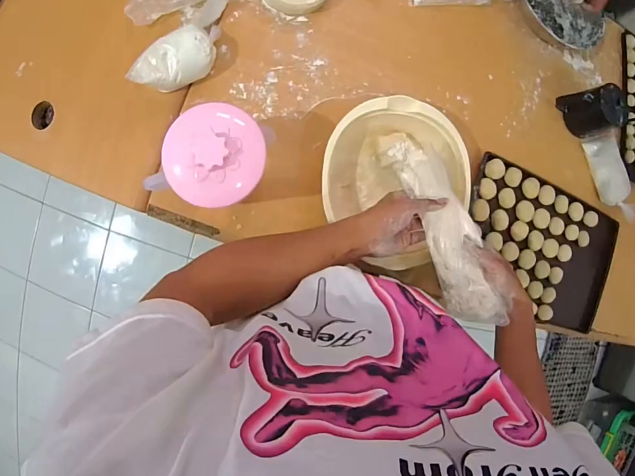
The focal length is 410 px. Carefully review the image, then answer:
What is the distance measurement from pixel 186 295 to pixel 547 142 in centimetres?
64.2

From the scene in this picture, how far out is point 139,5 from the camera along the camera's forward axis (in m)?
0.520

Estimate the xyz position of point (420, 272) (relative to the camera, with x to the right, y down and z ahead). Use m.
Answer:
(0.161, 0.057, 0.625)

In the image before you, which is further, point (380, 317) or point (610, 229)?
point (610, 229)

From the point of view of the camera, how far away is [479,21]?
0.622m

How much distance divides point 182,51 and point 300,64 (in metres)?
0.184

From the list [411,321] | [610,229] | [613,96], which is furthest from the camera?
[610,229]

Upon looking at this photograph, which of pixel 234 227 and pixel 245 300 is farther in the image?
pixel 234 227

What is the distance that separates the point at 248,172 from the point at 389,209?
0.170m

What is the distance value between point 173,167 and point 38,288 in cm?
118.4

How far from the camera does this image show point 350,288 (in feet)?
1.319

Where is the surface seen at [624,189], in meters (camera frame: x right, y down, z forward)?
(0.604, -0.074, 0.629)

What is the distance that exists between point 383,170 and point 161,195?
0.339 metres

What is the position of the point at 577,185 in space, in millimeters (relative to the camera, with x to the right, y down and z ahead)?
(482, -84, 637)

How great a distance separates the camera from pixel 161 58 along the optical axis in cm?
50.9

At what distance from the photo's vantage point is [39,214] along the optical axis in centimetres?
119.0

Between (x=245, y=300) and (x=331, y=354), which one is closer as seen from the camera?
(x=331, y=354)

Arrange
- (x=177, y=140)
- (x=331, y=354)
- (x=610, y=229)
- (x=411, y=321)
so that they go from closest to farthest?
(x=331, y=354) < (x=411, y=321) < (x=177, y=140) < (x=610, y=229)

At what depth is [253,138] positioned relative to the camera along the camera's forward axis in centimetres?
44.0

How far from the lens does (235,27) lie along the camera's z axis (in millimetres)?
568

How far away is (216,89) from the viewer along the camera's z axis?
22.55 inches

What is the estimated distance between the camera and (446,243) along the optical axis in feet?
1.635

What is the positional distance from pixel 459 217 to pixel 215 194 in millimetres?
302
